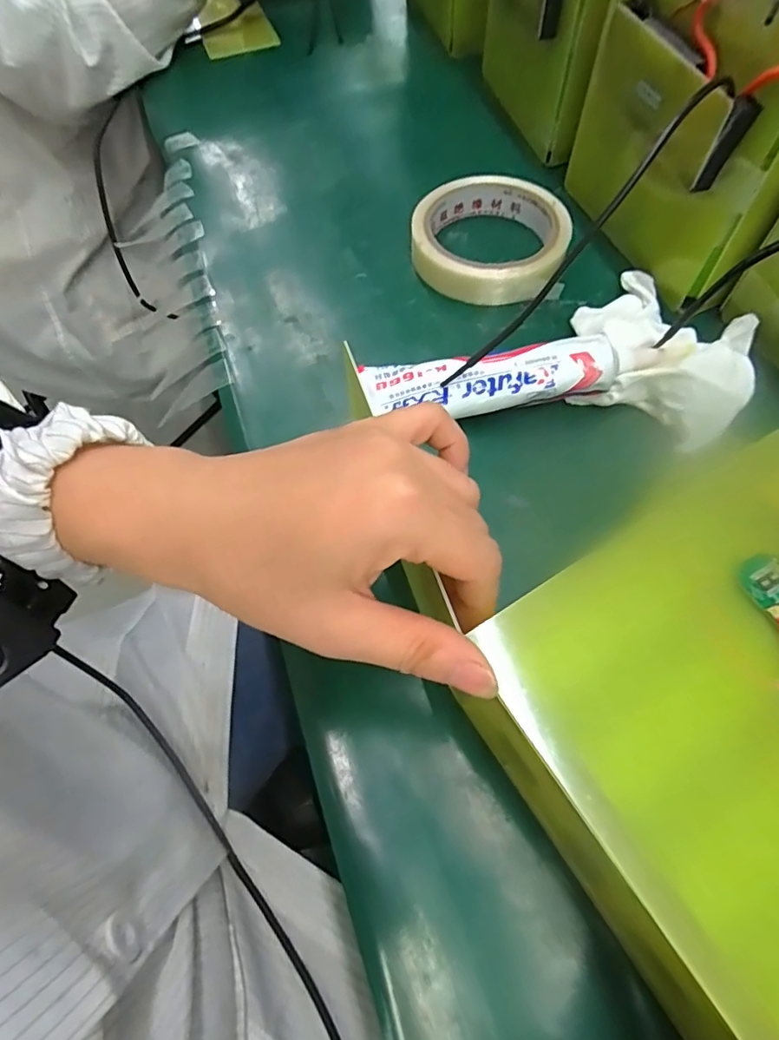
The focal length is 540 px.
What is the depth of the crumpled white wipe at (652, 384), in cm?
29.7
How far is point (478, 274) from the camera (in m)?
0.338
